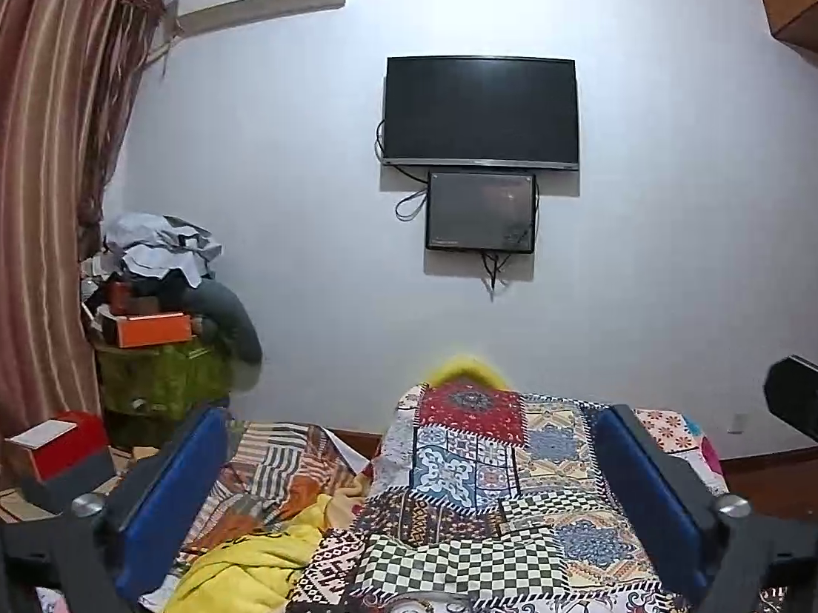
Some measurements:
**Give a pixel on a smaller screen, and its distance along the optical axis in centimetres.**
482,212, 161.3 cm

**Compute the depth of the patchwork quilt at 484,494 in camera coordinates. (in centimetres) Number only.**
78.0

